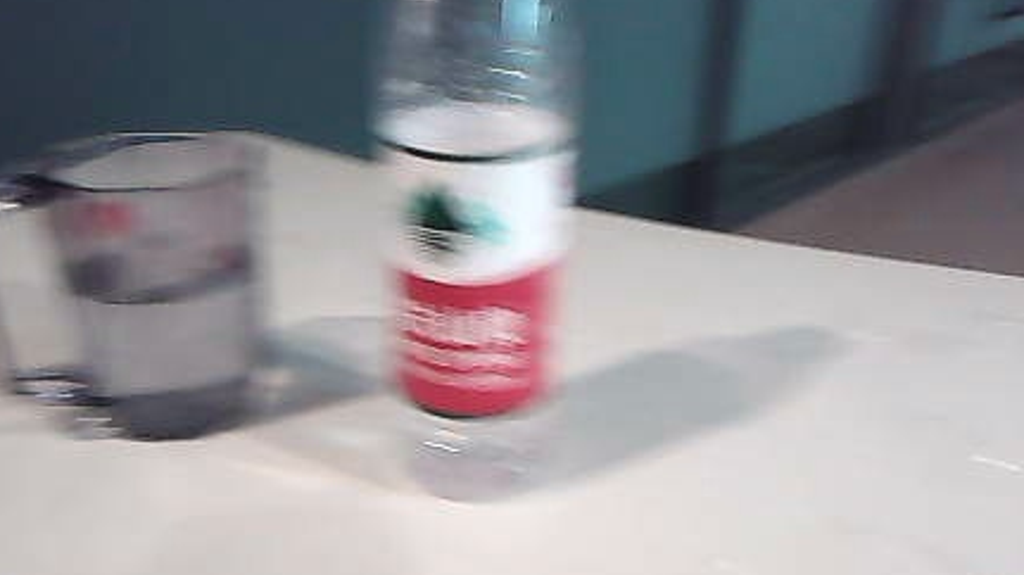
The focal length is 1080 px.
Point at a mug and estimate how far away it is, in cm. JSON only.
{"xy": [148, 212], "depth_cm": 36.7}
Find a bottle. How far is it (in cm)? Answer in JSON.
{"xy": [476, 81], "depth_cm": 31.0}
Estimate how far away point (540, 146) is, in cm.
32.1
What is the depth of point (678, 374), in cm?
47.8
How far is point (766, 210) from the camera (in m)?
3.039
